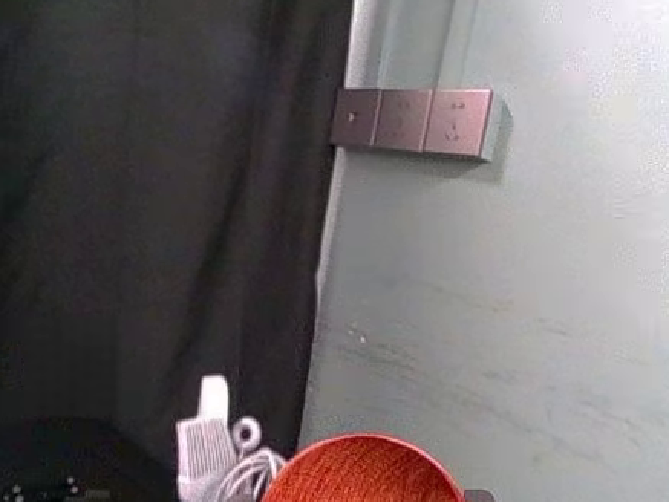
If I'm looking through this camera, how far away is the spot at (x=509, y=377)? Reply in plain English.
I'd say 788 mm.

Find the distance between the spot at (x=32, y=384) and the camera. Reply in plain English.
Looks like 806 mm.

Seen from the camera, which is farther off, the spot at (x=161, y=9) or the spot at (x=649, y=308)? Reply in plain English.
The spot at (x=161, y=9) is farther.

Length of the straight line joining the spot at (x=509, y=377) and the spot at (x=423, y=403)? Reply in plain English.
Roughly 139 mm.

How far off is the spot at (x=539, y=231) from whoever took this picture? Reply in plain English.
Approximately 776 mm.

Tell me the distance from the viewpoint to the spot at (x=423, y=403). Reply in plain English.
Roughly 867 mm.

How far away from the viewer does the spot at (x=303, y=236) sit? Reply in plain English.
The camera is 963 mm from the spot at (x=303, y=236).

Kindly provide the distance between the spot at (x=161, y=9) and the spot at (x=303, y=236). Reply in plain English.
About 379 mm apart.

